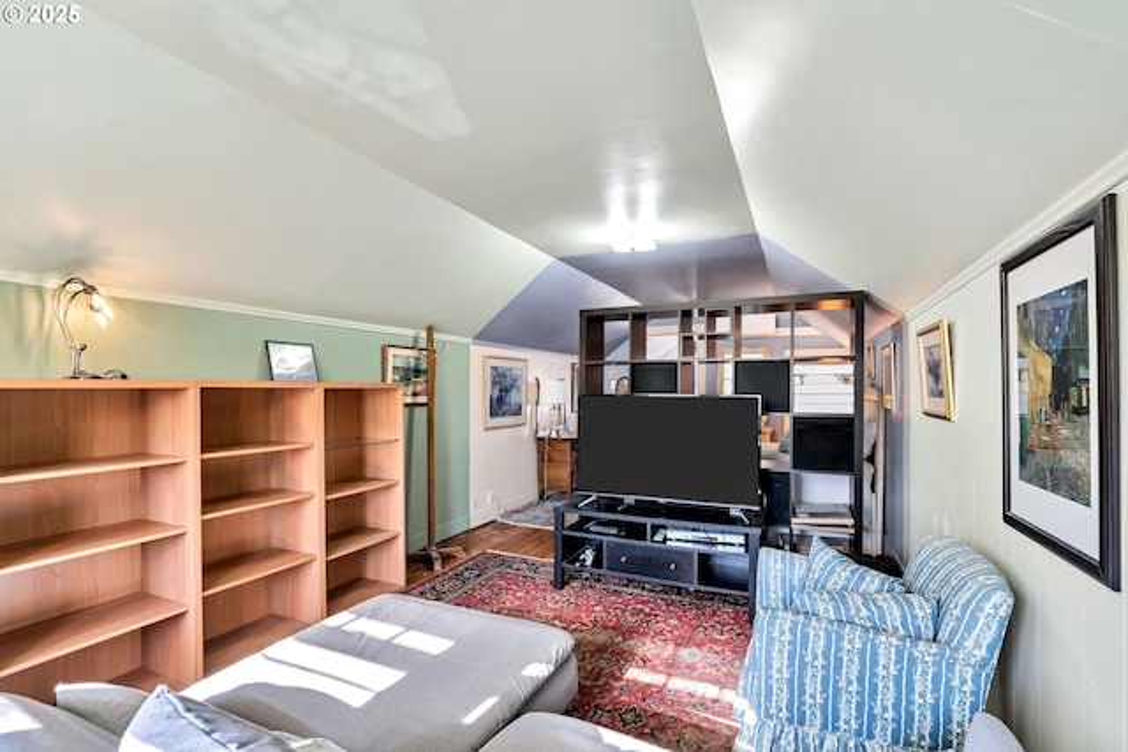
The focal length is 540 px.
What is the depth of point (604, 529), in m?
3.82
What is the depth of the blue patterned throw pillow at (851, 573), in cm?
206.1
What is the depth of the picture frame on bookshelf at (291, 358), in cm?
358.8
